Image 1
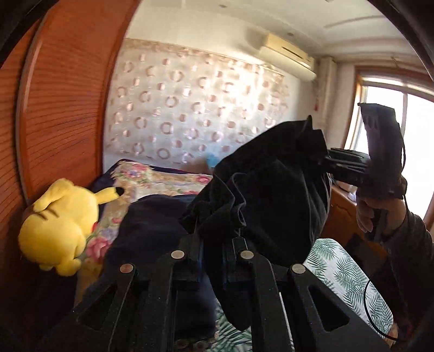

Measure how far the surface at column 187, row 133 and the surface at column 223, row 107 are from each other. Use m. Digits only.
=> 0.50
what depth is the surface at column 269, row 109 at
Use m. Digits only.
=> 1.89
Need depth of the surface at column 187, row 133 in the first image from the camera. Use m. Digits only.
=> 1.84
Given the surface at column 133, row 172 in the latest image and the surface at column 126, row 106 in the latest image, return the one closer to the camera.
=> surface at column 133, row 172 in the latest image
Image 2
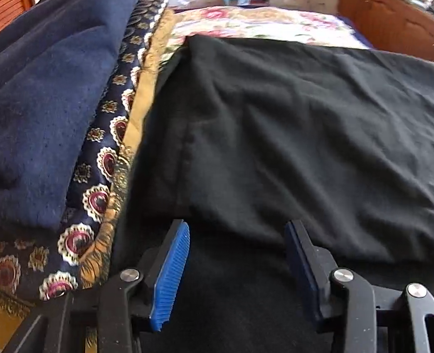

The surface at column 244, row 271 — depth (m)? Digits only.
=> 0.11
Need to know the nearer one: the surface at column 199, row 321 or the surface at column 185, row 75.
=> surface at column 199, row 321
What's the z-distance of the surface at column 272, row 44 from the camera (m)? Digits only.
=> 0.24
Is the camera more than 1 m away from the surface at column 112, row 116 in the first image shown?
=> Yes
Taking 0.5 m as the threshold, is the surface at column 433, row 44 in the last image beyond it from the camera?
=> Yes
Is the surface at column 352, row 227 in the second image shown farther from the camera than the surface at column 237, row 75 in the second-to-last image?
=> No
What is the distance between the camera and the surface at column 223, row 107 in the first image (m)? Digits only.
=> 1.80
